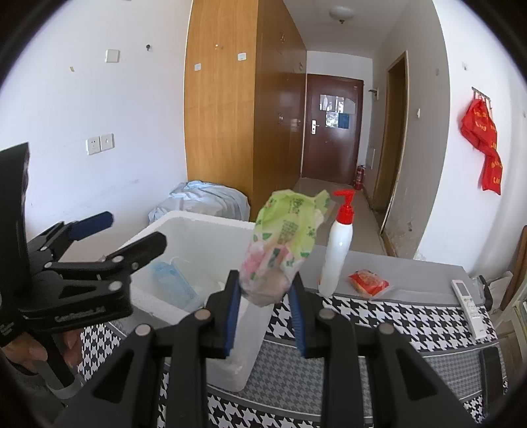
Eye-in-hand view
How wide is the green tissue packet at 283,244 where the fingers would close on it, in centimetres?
3.5 cm
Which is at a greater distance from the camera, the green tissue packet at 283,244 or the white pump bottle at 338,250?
the white pump bottle
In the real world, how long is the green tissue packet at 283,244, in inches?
2.9 in
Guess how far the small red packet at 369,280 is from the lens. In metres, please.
0.351 m
